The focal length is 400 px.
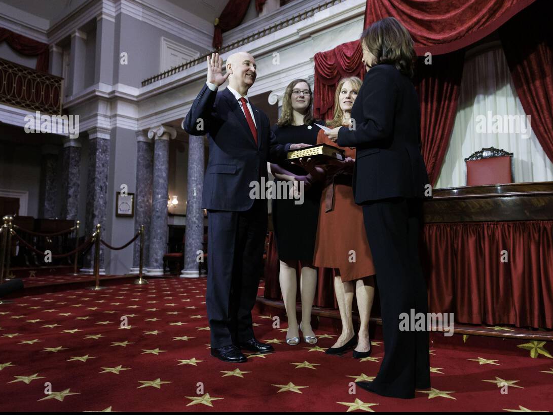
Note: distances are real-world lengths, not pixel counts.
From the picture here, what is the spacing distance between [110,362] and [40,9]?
13504 mm

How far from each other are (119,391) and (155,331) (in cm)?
146

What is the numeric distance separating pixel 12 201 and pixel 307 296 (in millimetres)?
13404

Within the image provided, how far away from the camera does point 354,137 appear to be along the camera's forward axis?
5.86ft

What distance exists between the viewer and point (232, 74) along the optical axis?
8.26 ft

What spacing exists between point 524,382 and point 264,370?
127 centimetres

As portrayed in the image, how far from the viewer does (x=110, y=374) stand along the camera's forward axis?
2027 mm

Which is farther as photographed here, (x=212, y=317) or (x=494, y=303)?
(x=494, y=303)

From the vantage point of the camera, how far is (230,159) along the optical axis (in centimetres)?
236

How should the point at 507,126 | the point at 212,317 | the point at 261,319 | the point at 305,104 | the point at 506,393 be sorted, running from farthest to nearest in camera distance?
the point at 507,126 → the point at 261,319 → the point at 305,104 → the point at 212,317 → the point at 506,393

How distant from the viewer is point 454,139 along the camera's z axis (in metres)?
6.28

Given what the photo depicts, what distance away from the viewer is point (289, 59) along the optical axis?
7.47m

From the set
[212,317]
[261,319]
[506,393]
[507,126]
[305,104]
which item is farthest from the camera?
[507,126]

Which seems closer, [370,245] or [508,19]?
[370,245]

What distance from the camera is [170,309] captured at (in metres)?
4.47

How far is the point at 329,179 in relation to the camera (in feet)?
8.39

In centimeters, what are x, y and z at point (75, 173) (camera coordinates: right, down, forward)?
(-568, -95, 1143)

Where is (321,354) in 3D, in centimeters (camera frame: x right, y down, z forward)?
(27, 89, 244)

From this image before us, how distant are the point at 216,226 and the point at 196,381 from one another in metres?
0.84

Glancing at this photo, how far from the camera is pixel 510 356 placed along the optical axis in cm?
250

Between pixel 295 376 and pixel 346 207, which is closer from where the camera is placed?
pixel 295 376

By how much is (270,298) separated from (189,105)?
6464 millimetres
